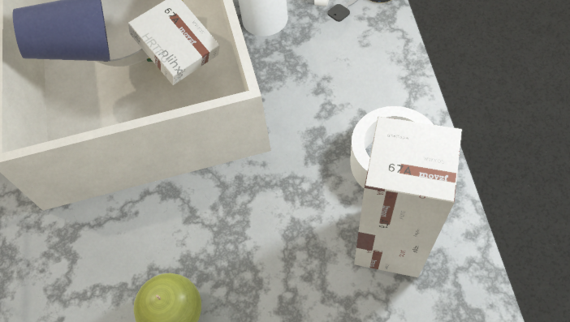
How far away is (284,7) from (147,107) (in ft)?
0.802

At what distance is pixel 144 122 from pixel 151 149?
0.049 meters

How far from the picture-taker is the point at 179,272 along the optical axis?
2.054 ft

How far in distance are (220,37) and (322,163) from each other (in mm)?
263

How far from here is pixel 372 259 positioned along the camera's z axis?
1.922ft

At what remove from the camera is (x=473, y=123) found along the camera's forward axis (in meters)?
1.675

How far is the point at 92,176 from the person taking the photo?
0.644 metres

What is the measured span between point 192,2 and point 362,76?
29.9cm

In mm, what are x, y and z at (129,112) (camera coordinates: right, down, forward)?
(-216, -68, 743)

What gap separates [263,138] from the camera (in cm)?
66.9

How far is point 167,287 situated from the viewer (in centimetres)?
55.2

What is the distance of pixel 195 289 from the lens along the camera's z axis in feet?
1.875

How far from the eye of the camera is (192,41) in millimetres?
662

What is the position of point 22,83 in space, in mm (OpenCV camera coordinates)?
(-340, -100, 692)

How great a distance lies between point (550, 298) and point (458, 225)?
95.0 cm

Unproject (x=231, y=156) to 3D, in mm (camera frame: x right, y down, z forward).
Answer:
(-68, -5, 687)

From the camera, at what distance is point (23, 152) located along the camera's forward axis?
58.0cm
